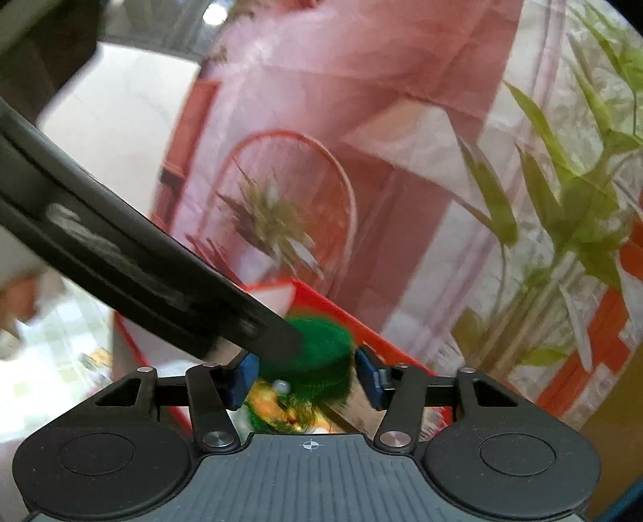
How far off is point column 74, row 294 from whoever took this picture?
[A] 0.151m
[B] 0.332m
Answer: [B]
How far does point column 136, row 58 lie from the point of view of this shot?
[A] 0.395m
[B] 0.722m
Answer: [B]
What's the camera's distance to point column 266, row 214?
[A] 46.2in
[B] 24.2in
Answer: [B]
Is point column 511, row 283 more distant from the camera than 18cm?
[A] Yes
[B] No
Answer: [A]
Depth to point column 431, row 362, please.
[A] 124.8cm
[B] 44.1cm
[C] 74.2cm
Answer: [B]
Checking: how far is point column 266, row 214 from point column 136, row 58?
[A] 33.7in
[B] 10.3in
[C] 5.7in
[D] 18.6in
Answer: [A]
